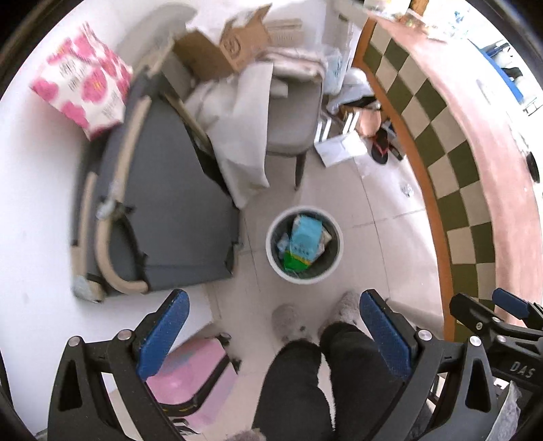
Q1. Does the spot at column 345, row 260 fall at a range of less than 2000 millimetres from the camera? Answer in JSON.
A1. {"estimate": true}

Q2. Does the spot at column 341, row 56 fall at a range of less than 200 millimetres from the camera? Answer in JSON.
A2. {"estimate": false}

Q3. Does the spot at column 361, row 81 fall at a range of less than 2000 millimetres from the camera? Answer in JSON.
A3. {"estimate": true}

